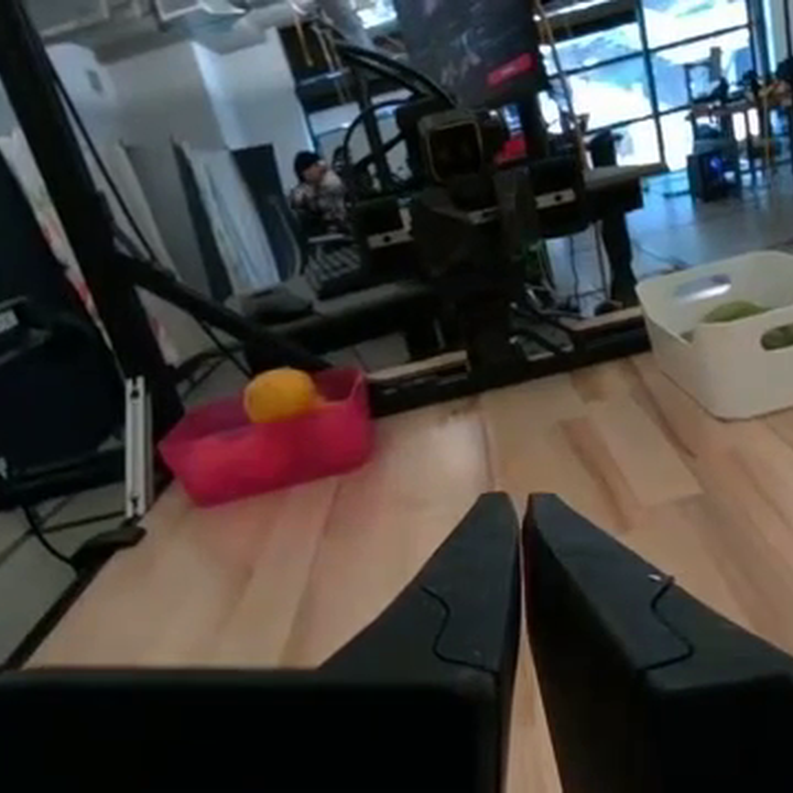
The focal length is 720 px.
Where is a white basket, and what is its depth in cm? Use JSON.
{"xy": [741, 377], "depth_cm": 53.3}
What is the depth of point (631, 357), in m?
0.75
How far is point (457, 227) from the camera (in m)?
0.53
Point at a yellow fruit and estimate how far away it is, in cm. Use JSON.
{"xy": [280, 397], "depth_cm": 63.3}
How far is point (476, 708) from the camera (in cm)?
3.6
